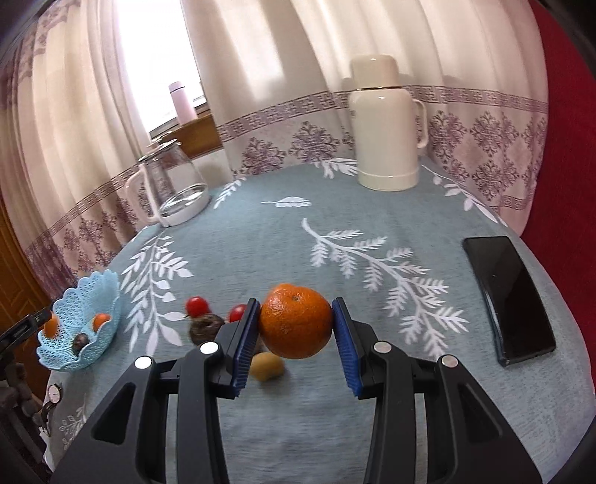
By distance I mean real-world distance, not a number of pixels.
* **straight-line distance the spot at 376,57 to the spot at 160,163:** 19.4 in.
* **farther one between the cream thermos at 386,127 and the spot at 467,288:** The cream thermos at 386,127.
